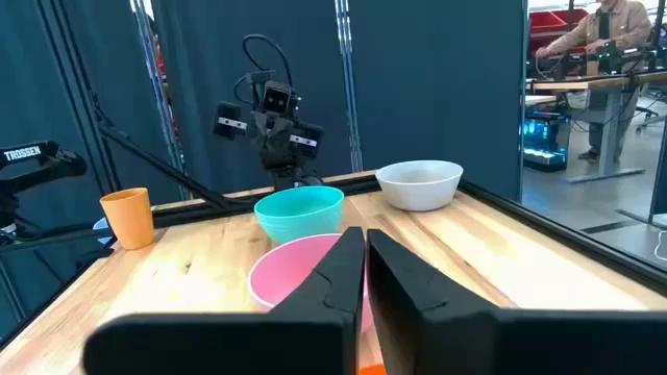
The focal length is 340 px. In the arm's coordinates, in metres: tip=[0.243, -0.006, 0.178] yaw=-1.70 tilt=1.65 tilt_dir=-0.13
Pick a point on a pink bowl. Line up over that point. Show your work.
Pink bowl: pixel (281, 270)
Where the gripper would land: below the picture
Error right in the picture ≈ -0.088 m
Error up in the picture ≈ 0.257 m
Picture right, in the arm's axes = (cos(yaw), sin(yaw)) = (cos(-1.70), sin(-1.70)) = (-0.129, -0.992)
Picture up, in the arm's axes = (-sin(yaw), cos(yaw)) = (0.992, -0.129)
Move = error right × picture right + error up × picture up = -0.088 × (-0.129, -0.992) + 0.257 × (0.992, -0.129) = (0.266, 0.054) m
Goal = tip + move = (0.243, -0.006) + (0.266, 0.054) = (0.509, 0.048) m
Length of the move = √(0.266² + 0.054²) = 0.271 m
Already lined up (within 0.02 m)? 0.271 ≥ 0.02, so no
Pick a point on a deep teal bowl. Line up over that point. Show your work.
Deep teal bowl: pixel (316, 213)
Where the gripper would land: below the picture
Error right in the picture ≈ -0.050 m
Error up in the picture ≈ 0.378 m
Picture right, in the arm's axes = (cos(yaw), sin(yaw)) = (cos(-1.70), sin(-1.70)) = (-0.129, -0.992)
Picture up, in the arm's axes = (-sin(yaw), cos(yaw)) = (0.992, -0.129)
Move = error right × picture right + error up × picture up = -0.050 × (-0.129, -0.992) + 0.378 × (0.992, -0.129) = (0.381, 0.001) m
Goal = tip + move = (0.243, -0.006) + (0.381, 0.001) = (0.624, -0.005) m
Length of the move = √(0.381² + 0.001²) = 0.381 m
Already lined up (within 0.02 m)? 0.381 ≥ 0.02, so no
